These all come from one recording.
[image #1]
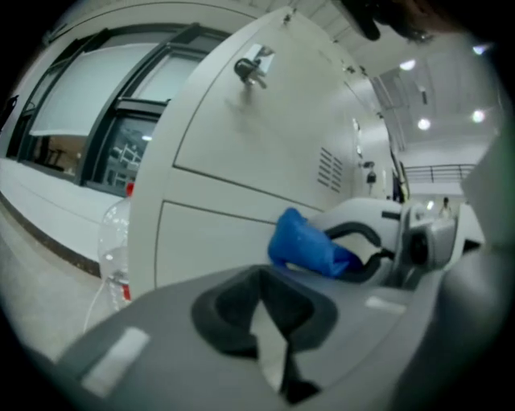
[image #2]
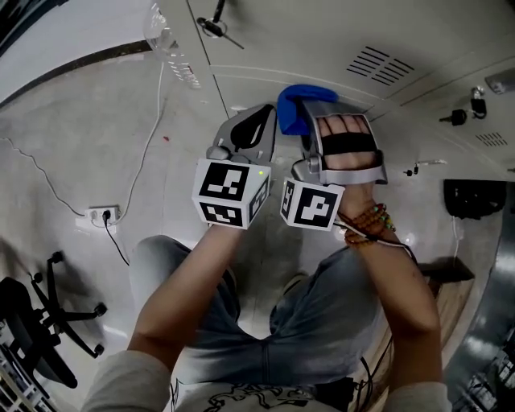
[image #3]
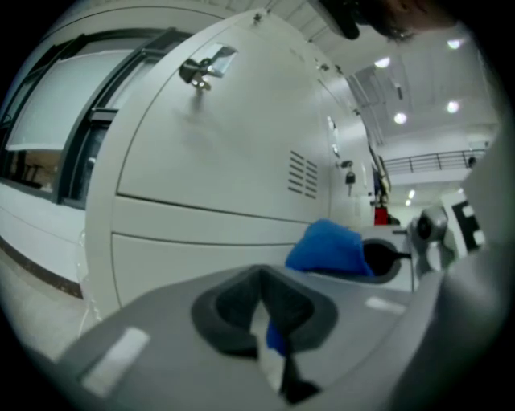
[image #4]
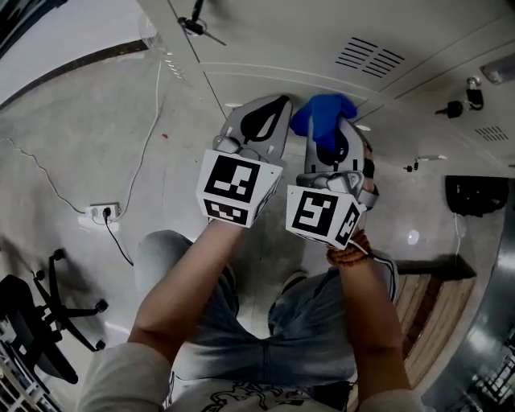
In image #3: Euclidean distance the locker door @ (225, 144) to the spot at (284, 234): 0.126m
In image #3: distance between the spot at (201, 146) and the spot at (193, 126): 0.023m
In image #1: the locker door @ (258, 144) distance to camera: 0.126m
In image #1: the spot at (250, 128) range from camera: 0.121m
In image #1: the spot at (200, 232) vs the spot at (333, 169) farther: the spot at (333, 169)
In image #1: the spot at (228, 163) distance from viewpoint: 0.114m
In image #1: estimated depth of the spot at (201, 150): 0.102m
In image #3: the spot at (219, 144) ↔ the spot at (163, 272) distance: 0.130m
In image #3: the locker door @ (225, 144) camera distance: 0.114m
